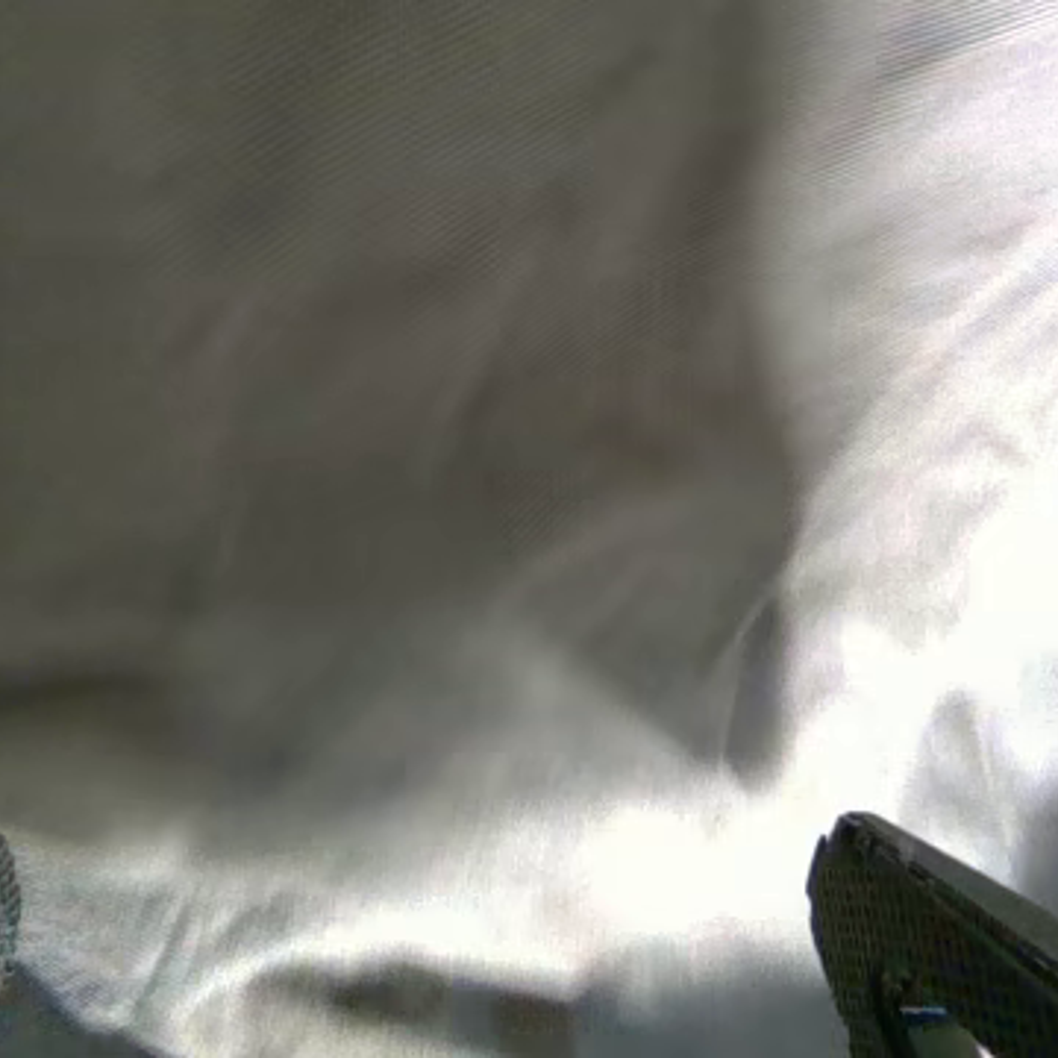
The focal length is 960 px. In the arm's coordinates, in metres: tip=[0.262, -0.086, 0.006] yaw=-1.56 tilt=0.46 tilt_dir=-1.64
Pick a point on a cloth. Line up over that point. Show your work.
Cloth: at (395, 459)
Where the gripper would land: (335, 756)
Gap right in the image ≈ 0.007 m
Gap up in the image ≈ 0.036 m
Image right, in the arm's axes = (cos(yaw), sin(yaw)) = (cos(-1.56), sin(-1.56)) = (0.011, -1.000)
Image up, in the arm's axes = (-sin(yaw), cos(yaw)) = (1.000, 0.011)
Move = gap right × image right + gap up × image up = 0.007 × (0.011, -1.000) + 0.036 × (1.000, 0.011) = (0.036, -0.007) m
Target = tip + move = (0.262, -0.086) + (0.036, -0.007) = (0.298, -0.093) m
Length of the move = √(0.036² + (-0.007)²) = 0.037 m
Already lined up (within 0.02 m)? 0.037 ≥ 0.02, so no
